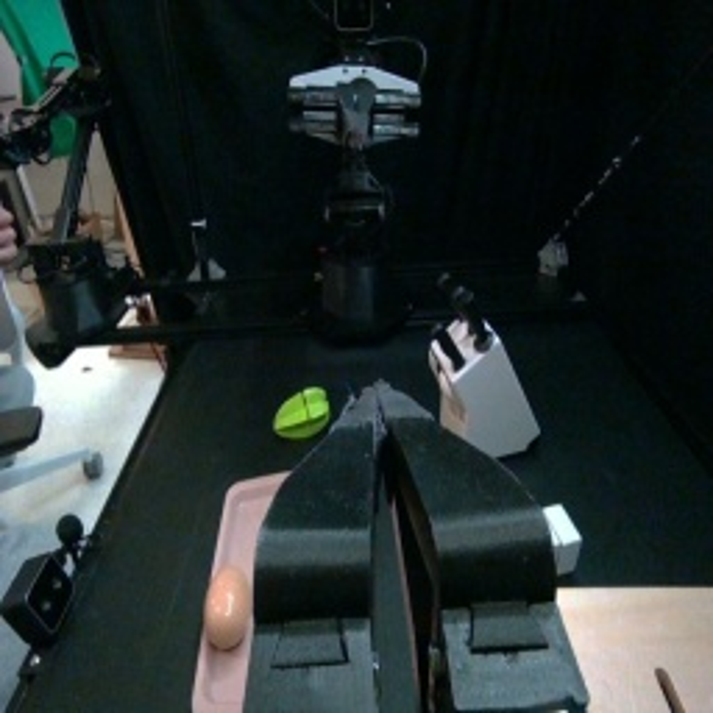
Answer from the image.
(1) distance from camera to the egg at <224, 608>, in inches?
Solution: roughly 14.8 in
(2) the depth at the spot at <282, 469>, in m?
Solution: roughly 0.553 m
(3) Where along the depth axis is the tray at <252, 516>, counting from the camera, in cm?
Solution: roughly 49.5 cm
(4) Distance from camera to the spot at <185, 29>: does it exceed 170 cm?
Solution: no
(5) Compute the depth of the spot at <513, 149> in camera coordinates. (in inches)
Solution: roughly 32.5 in
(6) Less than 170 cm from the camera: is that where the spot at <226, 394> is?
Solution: yes
